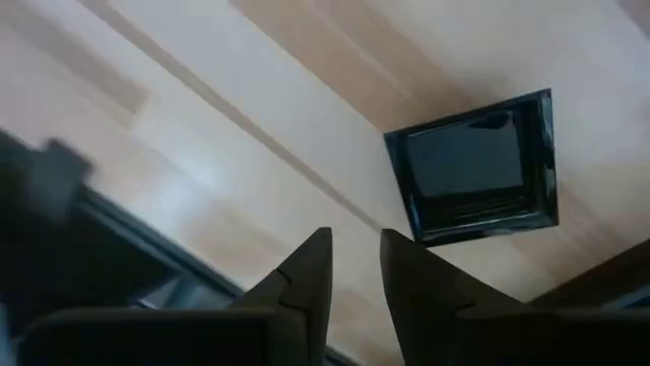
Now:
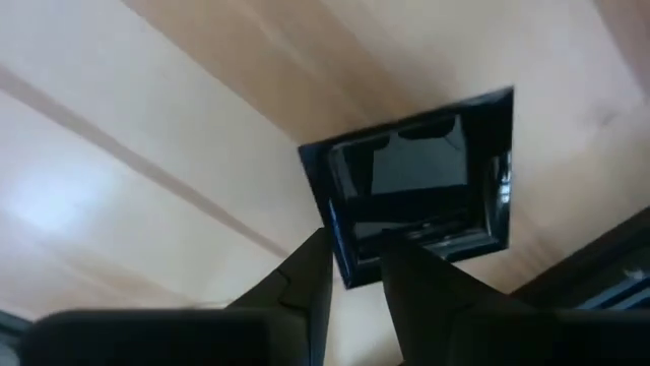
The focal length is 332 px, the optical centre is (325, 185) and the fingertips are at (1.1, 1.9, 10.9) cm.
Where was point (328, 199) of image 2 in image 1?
[406, 178]
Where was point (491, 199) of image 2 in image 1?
[541, 182]
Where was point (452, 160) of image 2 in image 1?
[508, 149]
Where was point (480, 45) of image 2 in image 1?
[524, 58]
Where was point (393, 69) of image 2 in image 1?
[454, 77]
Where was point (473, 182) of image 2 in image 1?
[526, 169]
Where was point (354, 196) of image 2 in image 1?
[427, 176]
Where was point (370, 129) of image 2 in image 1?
[437, 121]
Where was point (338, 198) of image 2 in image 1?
[412, 174]
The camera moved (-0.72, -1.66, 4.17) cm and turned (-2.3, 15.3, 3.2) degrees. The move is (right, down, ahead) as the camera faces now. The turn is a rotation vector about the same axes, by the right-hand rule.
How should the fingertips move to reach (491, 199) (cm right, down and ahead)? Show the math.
Match in image 1: (541, 182)
Lens distortion: small
Without the rotation = (541, 182) rotated by (2.3, -15.3, -3.2) degrees = (431, 161)
Disparity in x = 431 - 491 = -60 px
Pixels from centre = 431 - 325 = 106 px
Depth = (focal length × move right - pixels from centre × move ahead) / disparity = (332 × (-0.72) - 106 × 4.17) / (-60) = (-239.04 - 442.02) / (-60) = -681.06 / (-60) = 11.4 cm
Right of the camera = (x - centre x) × depth / focal length = (491 - 325) × 11.4 / 332 = 5.7 cm
Down from the camera = (y - centre y) × depth / focal length = (199 - 185) × 11.4 / 332 = 0.5 cm
From the fingertips = (right, down, depth) - fingertips = (5.7, 0.5, 11.4) - (1.1, 1.9, 10.9) = (4.6, -1.4, 0.5) cm
Between the fingers? maybe
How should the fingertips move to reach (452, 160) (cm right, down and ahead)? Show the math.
Match in image 1: (508, 149)
Lens distortion: small
Without the rotation = (508, 149) rotated by (2.3, -15.3, -3.2) degrees = (403, 133)
Disparity in x = 403 - 452 = -49 px
Pixels from centre = 403 - 325 = 78 px
Depth = (focal length × move right - pixels from centre × move ahead) / disparity = (332 × (-0.72) - 78 × 4.17) / (-49) = (-239.04 - 325.26) / (-49) = -564.3 / (-49) = 11.5 cm
Right of the camera = (x - centre x) × depth / focal length = (452 - 325) × 11.5 / 332 = 4.4 cm
Down from the camera = (y - centre y) × depth / focal length = (160 - 185) × 11.5 / 332 = -0.9 cm
From the fingertips = (right, down, depth) - fingertips = (4.4, -0.9, 11.5) - (1.1, 1.9, 10.9) = (3.3, -2.8, 0.6) cm
Between the fingers? no
